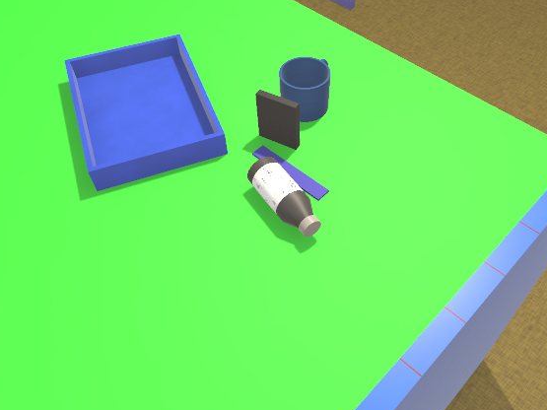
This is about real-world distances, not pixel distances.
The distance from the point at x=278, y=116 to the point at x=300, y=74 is 13.9 cm.
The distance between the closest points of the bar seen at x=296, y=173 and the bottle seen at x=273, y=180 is 1.1 cm.
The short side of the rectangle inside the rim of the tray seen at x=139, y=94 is 19.5 cm.
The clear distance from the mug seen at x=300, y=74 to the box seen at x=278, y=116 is 4.7 cm.
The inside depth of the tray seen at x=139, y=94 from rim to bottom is 3.7 cm.
